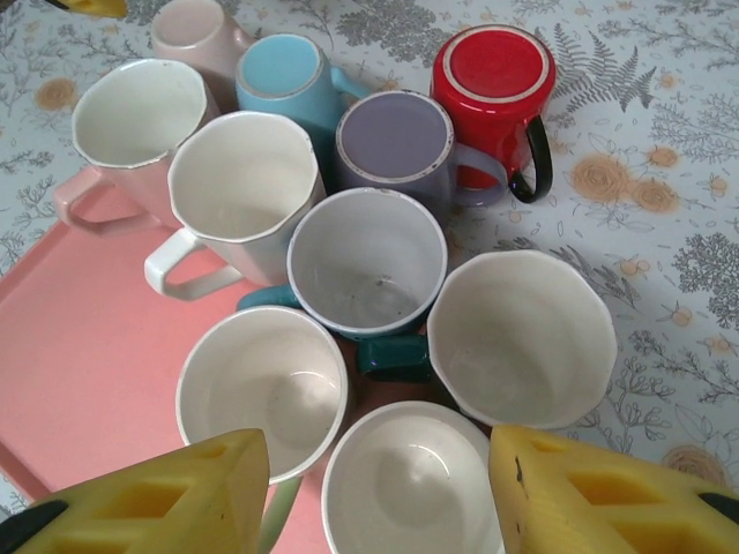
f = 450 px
**A crop window is centered on the white-lined mugs. To re-center it on the red mug, which way should it slide, left or right?**
right

**Which of the white-lined mugs or the red mug does not have the other one to its left, from the camera's view?**
the white-lined mugs

**Does the pink tray at (69, 392) appear somewhere other than right of the photo's centre?**
yes

